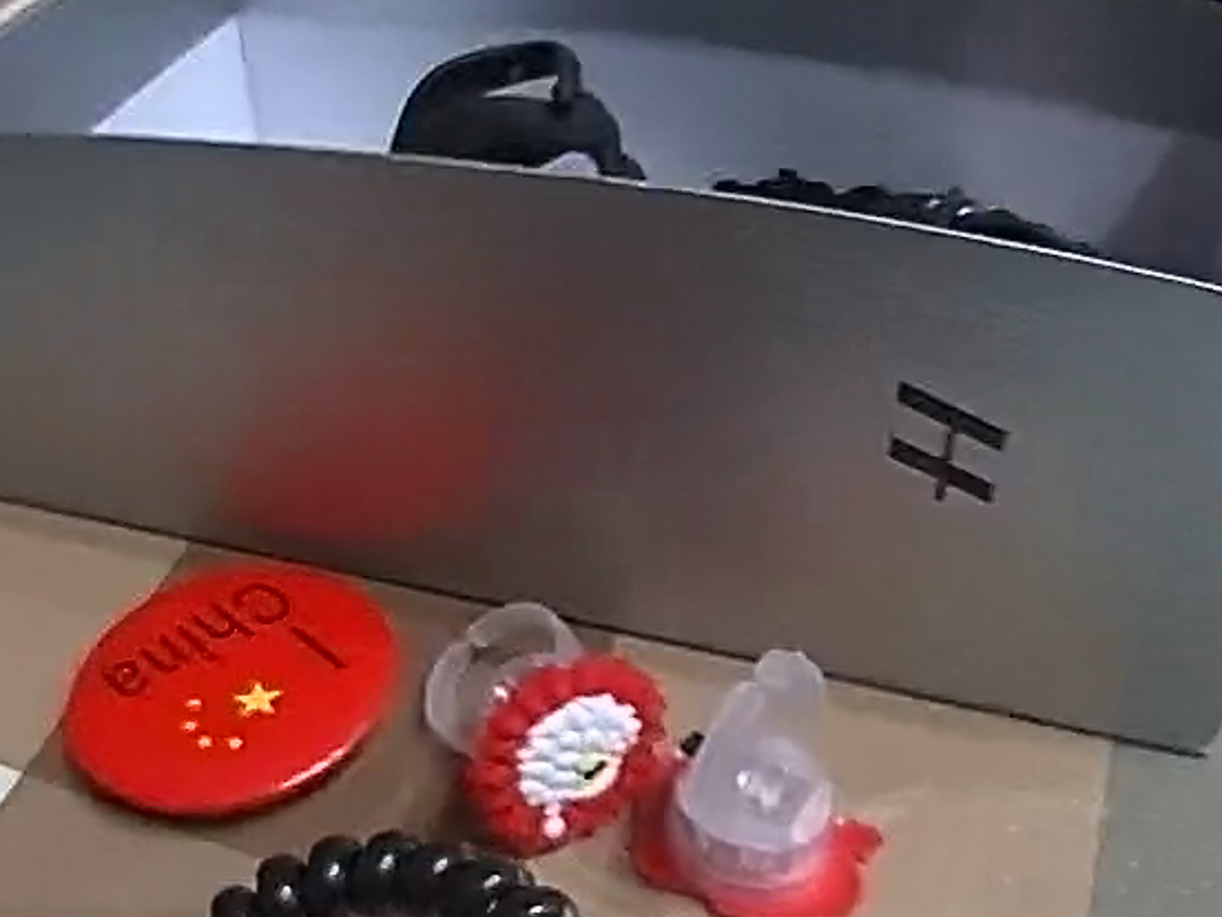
With a close-up lens at one fixed working distance, which of the red China badge seen at (240, 692) or the open silver box seen at (627, 415) would take less scanning to image completely?
Answer: The red China badge
Which one would leave more free room on a small plate if set down on it, the open silver box seen at (627, 415) or the red China badge seen at (240, 692)?
Answer: The red China badge
